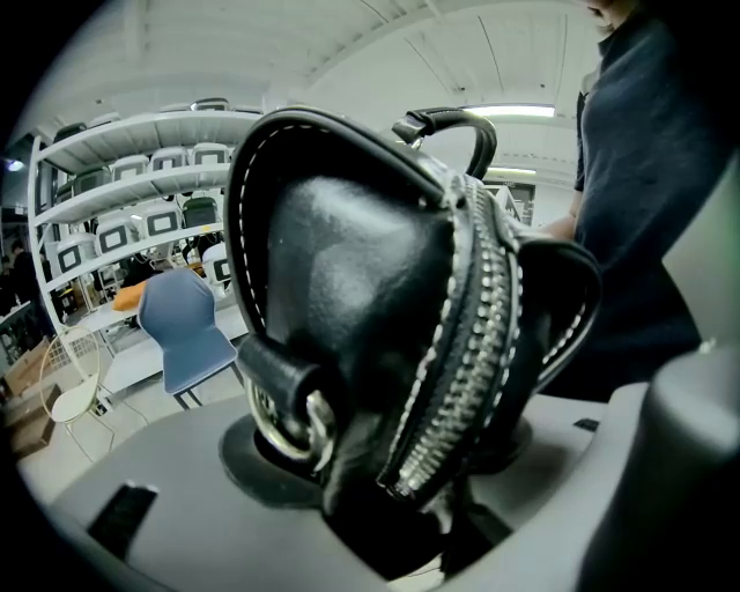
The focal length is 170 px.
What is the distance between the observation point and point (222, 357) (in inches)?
26.66
